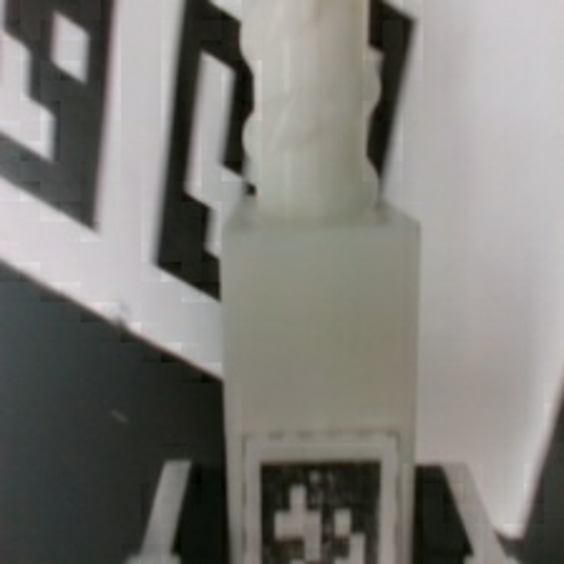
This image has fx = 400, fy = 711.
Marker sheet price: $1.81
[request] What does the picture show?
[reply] A pale, blocky object with a ridged upper part and a black-and-white square marker stands in front of a white surface with larger printed markers on a dark background.
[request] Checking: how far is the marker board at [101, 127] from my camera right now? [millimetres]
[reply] approx. 88 mm
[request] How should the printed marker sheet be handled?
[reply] Keep it flat and clean.
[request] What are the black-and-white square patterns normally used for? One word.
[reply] Tracking
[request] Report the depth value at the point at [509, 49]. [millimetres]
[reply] approx. 84 mm
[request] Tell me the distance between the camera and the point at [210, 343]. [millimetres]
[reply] approx. 96 mm
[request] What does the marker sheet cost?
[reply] $1.81
